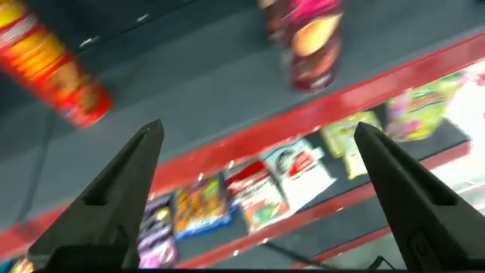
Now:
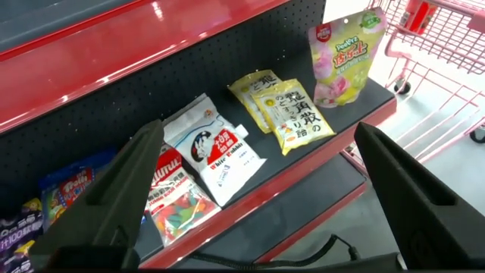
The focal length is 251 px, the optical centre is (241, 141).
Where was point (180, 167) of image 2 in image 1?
[268, 176]
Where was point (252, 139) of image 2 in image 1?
[326, 161]
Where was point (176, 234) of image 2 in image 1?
[258, 226]
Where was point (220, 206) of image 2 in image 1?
[294, 211]
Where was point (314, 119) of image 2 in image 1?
hidden
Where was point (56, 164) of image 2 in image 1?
hidden
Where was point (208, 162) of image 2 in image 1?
[288, 176]
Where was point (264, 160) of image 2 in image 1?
[334, 180]
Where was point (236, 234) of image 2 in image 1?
[297, 232]
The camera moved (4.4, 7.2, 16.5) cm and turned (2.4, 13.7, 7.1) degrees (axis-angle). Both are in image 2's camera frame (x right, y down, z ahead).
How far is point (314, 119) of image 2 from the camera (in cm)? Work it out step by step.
Match in image 1: hidden, so can't triangulate
Depth ≈ 58.1 cm
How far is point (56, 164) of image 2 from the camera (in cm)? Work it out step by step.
Match in image 1: hidden, so can't triangulate
Depth ≈ 54.9 cm
